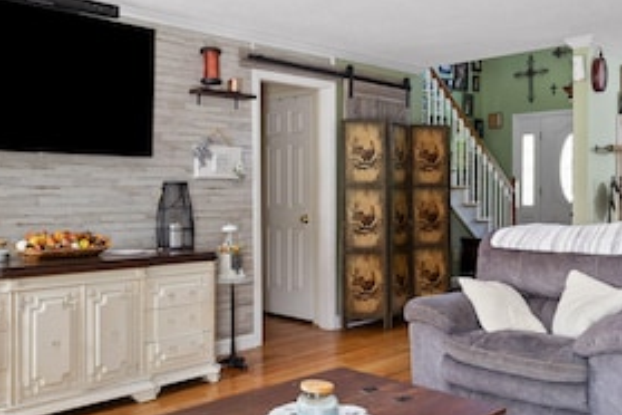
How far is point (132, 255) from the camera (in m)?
4.105
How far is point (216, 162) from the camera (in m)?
4.980
